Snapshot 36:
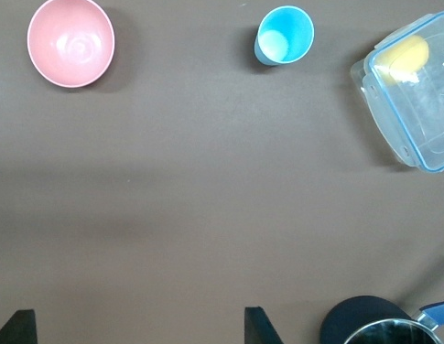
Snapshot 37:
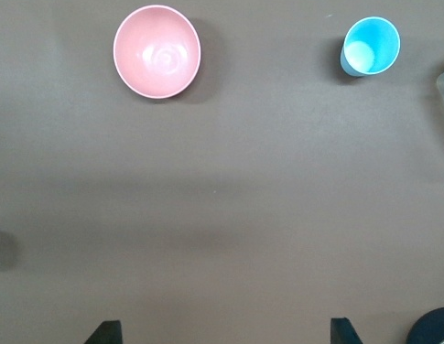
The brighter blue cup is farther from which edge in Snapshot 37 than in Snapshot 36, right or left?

left

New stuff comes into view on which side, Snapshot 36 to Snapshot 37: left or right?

left

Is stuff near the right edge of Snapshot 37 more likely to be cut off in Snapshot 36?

no

